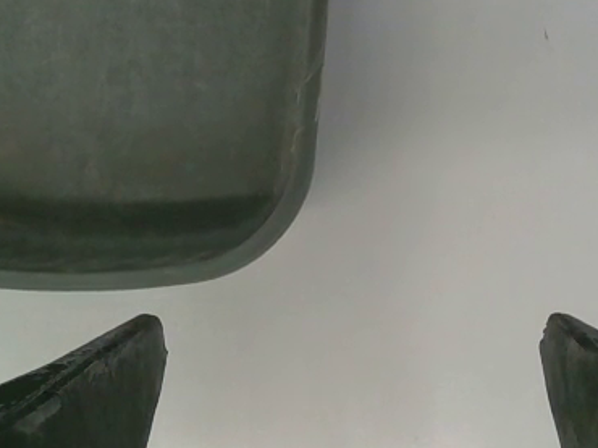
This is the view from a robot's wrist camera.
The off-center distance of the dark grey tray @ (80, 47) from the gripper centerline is fifteen centimetres left.
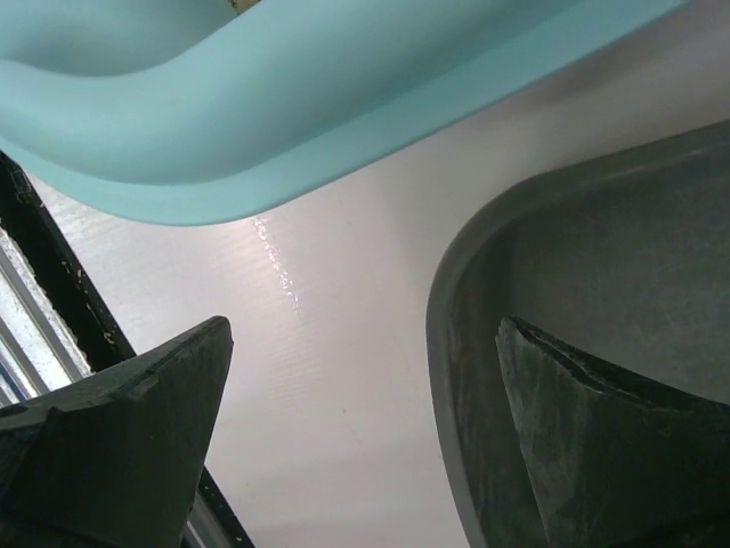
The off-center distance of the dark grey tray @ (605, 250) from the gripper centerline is twelve centimetres right.
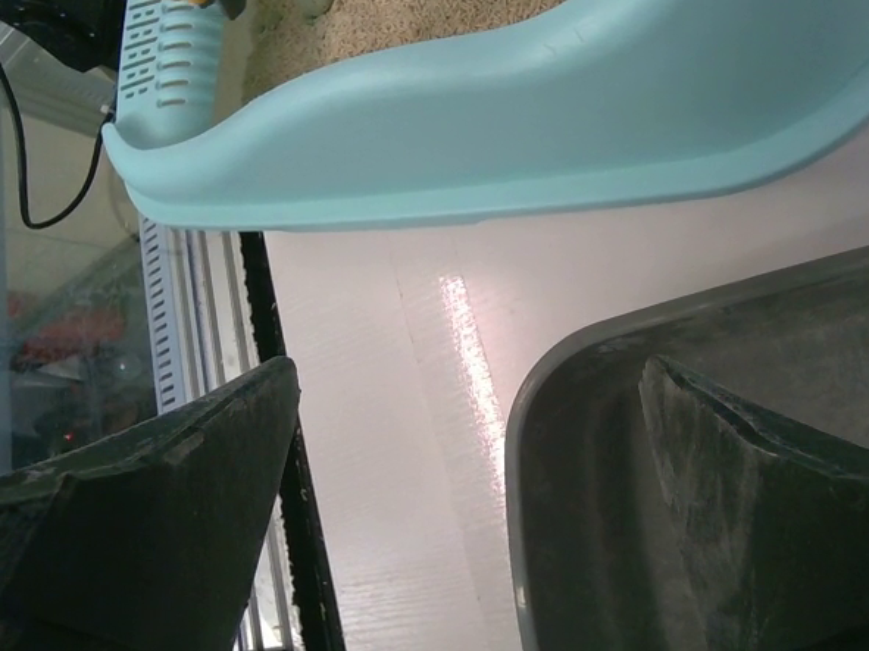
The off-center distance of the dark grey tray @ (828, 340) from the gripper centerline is sixteen centimetres right.
